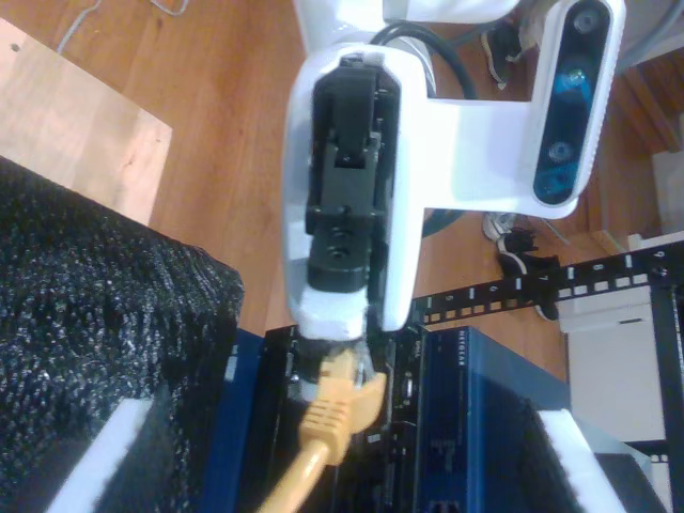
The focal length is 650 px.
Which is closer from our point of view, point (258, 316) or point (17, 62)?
point (17, 62)

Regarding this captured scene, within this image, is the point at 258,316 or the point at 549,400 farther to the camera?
the point at 258,316

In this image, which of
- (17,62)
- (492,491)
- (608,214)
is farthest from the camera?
(608,214)

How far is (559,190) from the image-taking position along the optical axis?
0.30 metres

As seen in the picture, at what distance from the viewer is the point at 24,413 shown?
1.539 ft

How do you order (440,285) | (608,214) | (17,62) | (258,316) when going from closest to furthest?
1. (17,62)
2. (258,316)
3. (440,285)
4. (608,214)

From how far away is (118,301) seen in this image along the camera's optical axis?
53.9 centimetres

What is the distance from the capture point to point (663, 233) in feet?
12.79

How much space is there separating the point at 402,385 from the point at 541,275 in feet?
0.50

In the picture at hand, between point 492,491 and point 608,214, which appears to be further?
point 608,214

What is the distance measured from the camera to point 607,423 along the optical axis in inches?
126.78

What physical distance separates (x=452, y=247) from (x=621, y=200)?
1202 mm

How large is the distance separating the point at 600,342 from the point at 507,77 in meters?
1.64

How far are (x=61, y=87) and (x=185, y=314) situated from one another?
0.27 metres

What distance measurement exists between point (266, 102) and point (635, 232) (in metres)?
2.33

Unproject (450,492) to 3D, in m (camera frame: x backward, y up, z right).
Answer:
(-0.510, -0.185, 0.078)

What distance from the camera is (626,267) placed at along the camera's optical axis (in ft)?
1.64

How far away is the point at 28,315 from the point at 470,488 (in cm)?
35.7

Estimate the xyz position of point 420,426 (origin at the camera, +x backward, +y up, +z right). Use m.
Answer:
(-0.545, -0.144, 0.059)

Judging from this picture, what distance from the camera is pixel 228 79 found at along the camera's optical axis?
7.096 ft

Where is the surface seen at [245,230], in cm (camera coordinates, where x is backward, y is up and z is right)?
(-208.1, 7.7, -33.5)

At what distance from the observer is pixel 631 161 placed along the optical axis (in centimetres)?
386.1

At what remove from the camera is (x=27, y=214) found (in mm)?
492
